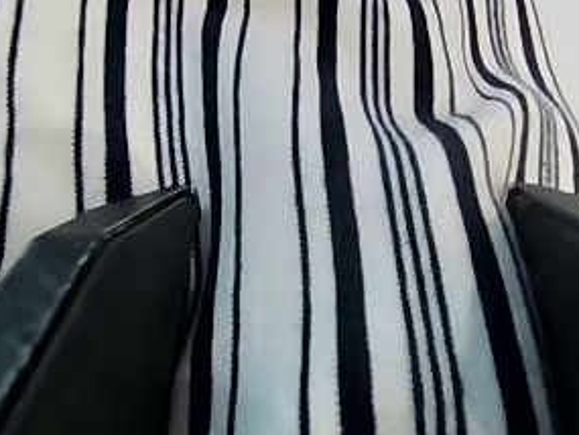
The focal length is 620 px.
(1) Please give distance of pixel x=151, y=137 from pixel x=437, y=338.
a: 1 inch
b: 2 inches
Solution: b
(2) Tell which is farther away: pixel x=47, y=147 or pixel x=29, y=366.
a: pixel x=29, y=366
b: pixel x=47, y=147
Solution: b
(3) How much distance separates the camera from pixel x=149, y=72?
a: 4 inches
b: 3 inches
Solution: a
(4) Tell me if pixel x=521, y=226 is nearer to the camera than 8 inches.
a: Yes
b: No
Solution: a
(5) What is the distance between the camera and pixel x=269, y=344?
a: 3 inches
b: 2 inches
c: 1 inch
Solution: a
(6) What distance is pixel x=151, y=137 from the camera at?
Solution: 4 inches.
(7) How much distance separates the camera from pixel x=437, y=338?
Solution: 3 inches.
